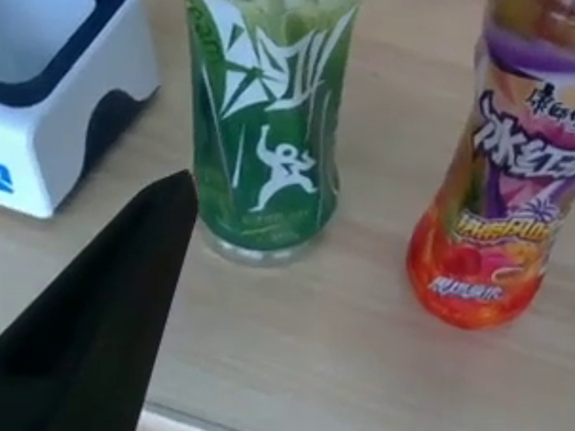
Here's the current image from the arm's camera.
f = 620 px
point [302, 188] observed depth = 0.268 m.
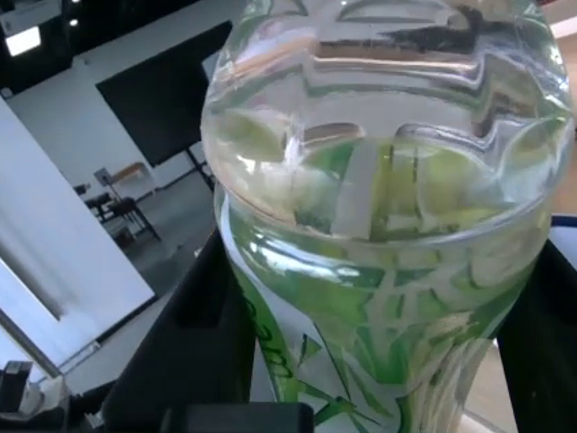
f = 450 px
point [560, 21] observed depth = 0.513 m.
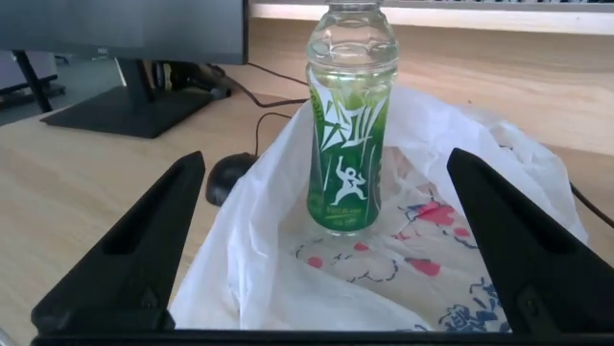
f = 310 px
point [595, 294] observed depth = 0.063 m.
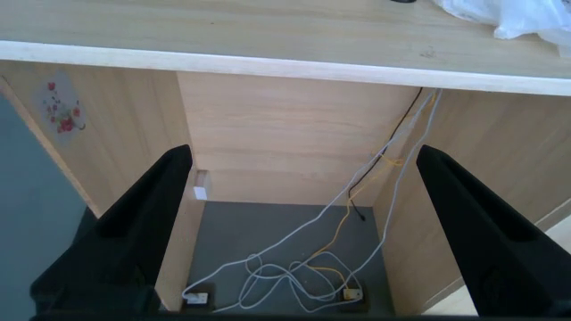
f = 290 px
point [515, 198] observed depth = 0.594 m.
